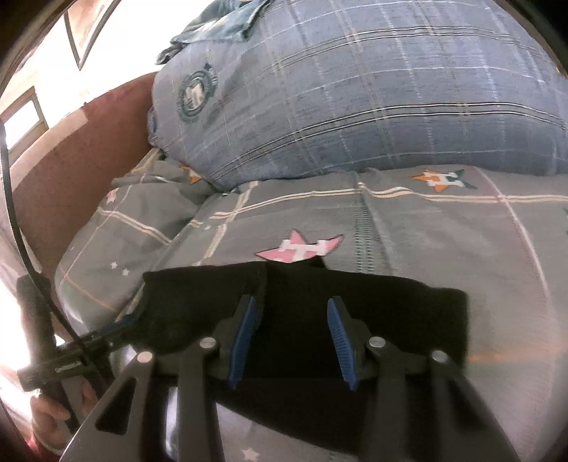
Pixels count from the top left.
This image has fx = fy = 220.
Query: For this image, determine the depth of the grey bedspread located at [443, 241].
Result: 17.7 cm
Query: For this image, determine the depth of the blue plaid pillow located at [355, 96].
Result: 29.8 cm
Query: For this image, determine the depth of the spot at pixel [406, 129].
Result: 29.3 cm
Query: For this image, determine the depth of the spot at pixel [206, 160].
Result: 48.9 cm
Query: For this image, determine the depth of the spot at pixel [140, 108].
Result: 55.0 cm
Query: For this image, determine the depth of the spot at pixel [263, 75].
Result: 33.8 cm
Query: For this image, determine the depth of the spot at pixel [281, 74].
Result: 32.5 cm
